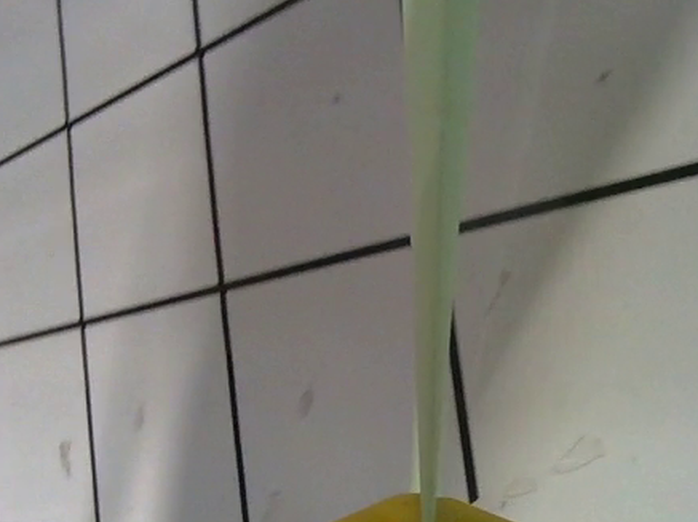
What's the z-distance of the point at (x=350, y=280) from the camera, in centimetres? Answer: Somewhere near 22.0 cm.
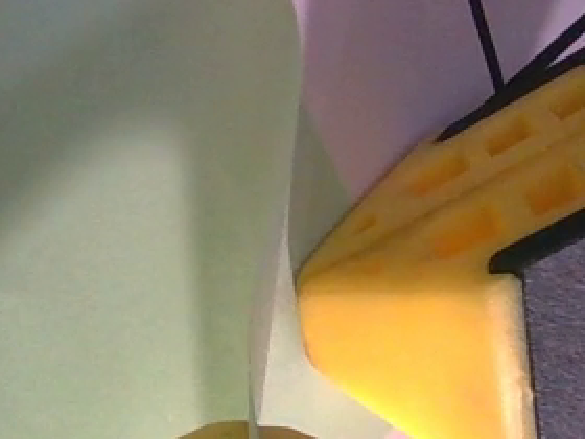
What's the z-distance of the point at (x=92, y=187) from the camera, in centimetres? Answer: Somewhere near 10.4 cm.
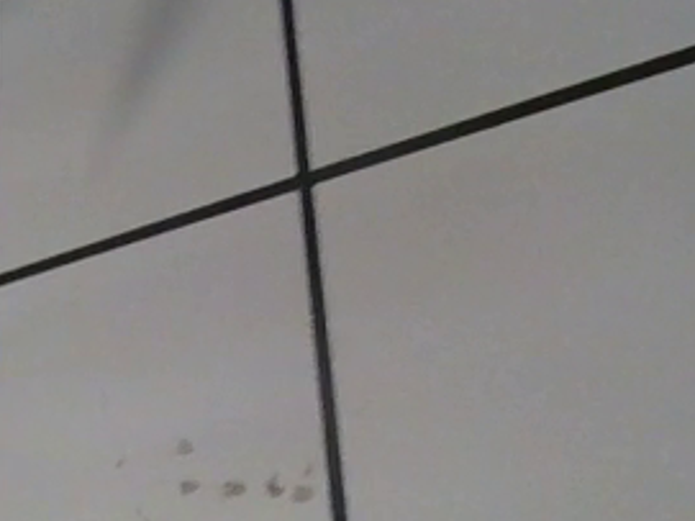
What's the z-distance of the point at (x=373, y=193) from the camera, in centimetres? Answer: Somewhere near 23.7 cm.
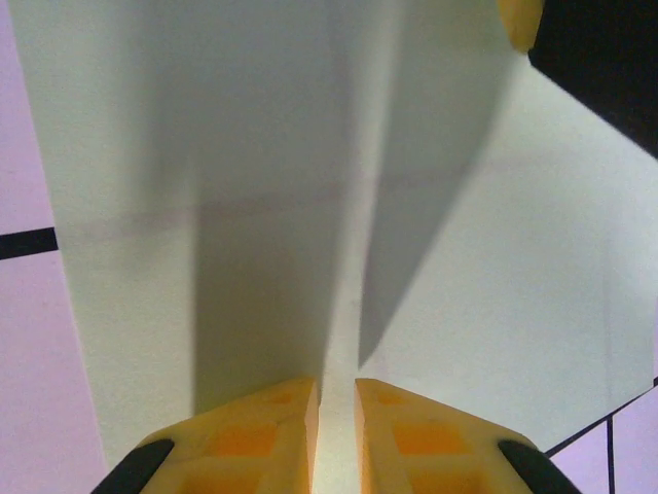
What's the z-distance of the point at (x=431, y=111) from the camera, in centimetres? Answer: Somewhere near 10.3 cm.
